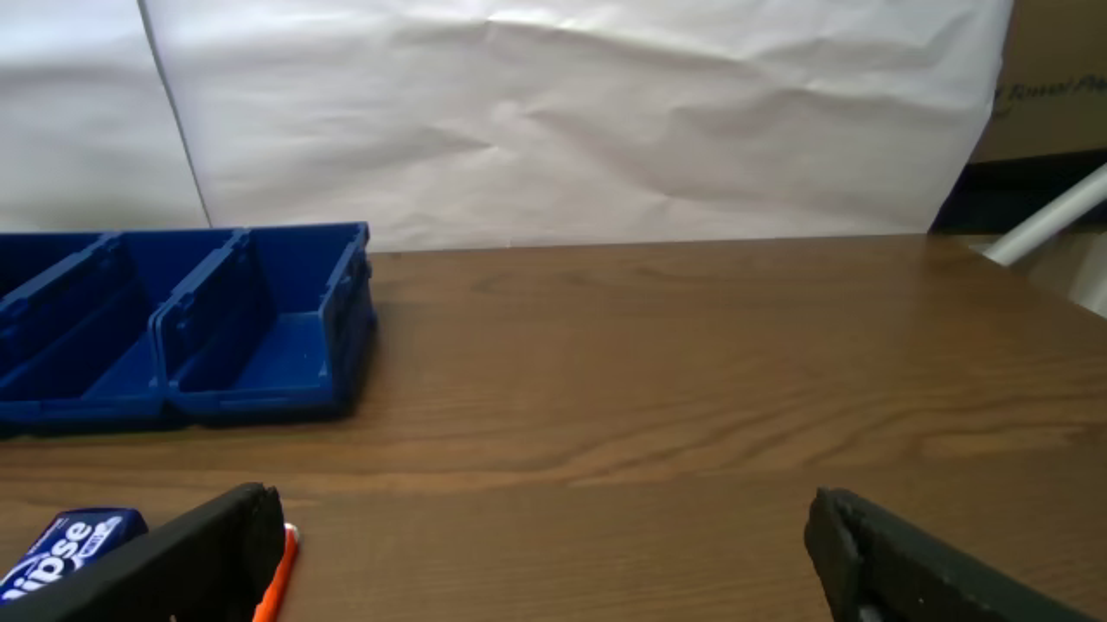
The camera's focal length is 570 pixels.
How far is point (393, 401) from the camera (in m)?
0.389
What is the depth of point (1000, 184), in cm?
75.2
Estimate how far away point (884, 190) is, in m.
0.622
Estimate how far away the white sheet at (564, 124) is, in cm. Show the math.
True size: about 79.1 cm
Opposite edges: (184, 124), (983, 124)
Size in pixels = 983 - 184 = 799 px
Distance from the camera = focal length * true size / size in pixels = 570 * 79.1 / 799 = 56.4 cm
